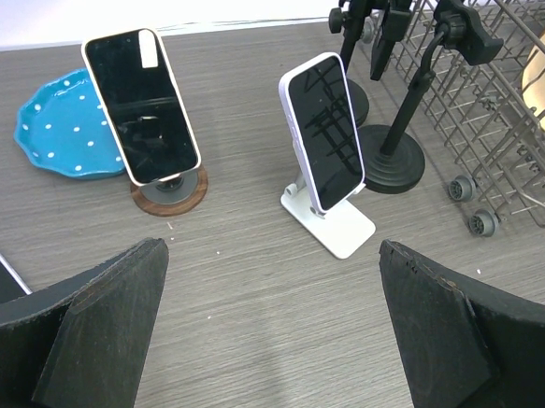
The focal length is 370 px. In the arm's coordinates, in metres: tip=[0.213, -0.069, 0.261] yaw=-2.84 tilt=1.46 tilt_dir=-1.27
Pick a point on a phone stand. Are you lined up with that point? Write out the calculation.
Phone stand: pixel (169, 199)
Where the gripper would land if lowered straight down: (258, 360)
Gap right in the picture ≈ -0.110 m
Gap up in the picture ≈ 0.176 m
Picture right, in the arm's axes = (cos(yaw), sin(yaw)) = (cos(-2.84), sin(-2.84)) = (-0.955, -0.297)
Picture up, in the arm's axes = (-sin(yaw), cos(yaw)) = (0.297, -0.955)
Move = gap right × picture right + gap up × picture up = -0.110 × (-0.955, -0.297) + 0.176 × (0.297, -0.955) = (0.157, -0.135) m
Target = tip + move = (0.213, -0.069) + (0.157, -0.135) = (0.370, -0.204) m
Distance to move = √(0.157² + (-0.135)²) = 0.207 m
Lined up (within 0.02 m)? 0.207 ≥ 0.02, so no
